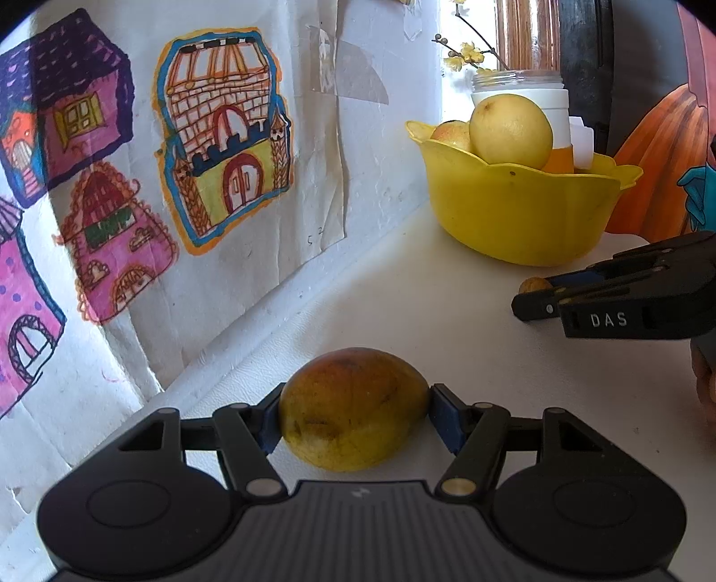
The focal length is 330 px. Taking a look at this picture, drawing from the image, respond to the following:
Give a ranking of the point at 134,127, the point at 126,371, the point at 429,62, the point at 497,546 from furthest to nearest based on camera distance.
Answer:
the point at 429,62, the point at 126,371, the point at 134,127, the point at 497,546

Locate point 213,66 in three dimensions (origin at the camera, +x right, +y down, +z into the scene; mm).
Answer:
(-67, -111, 109)

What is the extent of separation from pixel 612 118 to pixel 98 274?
0.678 meters

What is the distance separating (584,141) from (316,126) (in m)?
0.252

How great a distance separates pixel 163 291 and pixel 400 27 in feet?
0.955

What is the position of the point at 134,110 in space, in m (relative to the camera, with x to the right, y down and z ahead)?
(-0.088, -0.077, 0.088)

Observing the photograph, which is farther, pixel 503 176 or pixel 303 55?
pixel 503 176

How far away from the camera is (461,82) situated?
30.0 cm

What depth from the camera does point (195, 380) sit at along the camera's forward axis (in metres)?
0.161

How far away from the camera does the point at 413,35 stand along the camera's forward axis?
0.770 ft

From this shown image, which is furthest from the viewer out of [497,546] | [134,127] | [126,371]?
[126,371]

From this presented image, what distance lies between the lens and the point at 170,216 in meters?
0.119

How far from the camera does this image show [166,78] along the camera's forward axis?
0.307ft

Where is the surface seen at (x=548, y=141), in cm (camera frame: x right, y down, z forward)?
(12.1, -10.9, 16.9)

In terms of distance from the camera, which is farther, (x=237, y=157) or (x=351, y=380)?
(x=237, y=157)

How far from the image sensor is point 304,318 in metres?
0.221

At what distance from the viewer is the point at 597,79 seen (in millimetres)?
346

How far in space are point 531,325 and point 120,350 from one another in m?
0.237

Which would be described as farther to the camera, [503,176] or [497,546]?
[503,176]

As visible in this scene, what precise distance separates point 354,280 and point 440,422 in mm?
153

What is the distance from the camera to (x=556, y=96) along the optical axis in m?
0.175

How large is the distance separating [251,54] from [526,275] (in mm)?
251

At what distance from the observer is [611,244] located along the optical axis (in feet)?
0.955
